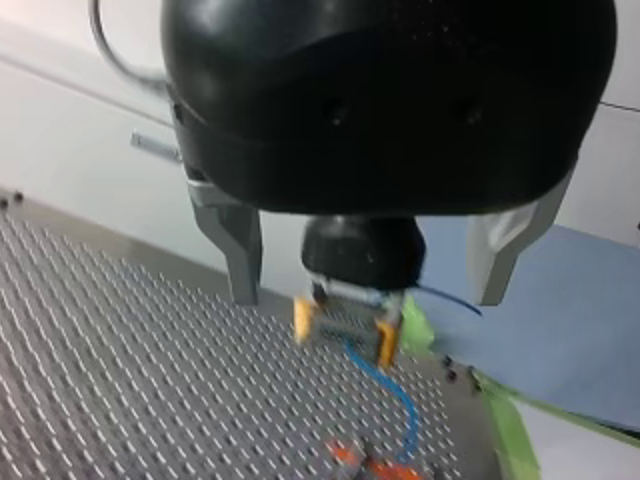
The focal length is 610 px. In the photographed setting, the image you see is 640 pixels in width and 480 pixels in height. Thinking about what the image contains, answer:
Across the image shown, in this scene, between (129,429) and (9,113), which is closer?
(129,429)

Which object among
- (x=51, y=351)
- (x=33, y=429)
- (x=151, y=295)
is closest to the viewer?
(x=33, y=429)

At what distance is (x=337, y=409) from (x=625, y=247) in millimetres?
813

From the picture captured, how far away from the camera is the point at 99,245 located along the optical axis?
63.0cm

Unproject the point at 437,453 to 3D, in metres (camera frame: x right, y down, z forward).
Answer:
(0.098, 0.179, 0.506)

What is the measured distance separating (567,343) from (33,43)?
1.047 meters

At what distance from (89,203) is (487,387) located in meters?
0.805

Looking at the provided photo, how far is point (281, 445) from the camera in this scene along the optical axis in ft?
1.451

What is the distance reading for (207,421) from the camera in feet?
1.434

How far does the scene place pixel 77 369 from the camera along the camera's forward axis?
17.32 inches

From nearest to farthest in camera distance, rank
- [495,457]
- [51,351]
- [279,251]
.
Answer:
1. [51,351]
2. [495,457]
3. [279,251]

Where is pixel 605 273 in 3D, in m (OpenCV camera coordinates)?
(0.469, 0.055, 1.003)

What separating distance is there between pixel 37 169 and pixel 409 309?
761 millimetres

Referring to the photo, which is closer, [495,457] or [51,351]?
[51,351]

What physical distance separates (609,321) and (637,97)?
1.774ft

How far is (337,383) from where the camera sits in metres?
0.549

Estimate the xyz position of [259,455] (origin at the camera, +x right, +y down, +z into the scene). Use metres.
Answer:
(-0.043, 0.152, 0.425)

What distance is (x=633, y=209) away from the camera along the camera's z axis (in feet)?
4.148

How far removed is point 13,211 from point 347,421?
404 mm

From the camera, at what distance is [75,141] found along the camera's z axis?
3.605 ft

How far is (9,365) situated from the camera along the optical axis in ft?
1.369

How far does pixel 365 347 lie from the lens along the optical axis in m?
0.364

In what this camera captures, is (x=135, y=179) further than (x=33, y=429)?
Yes
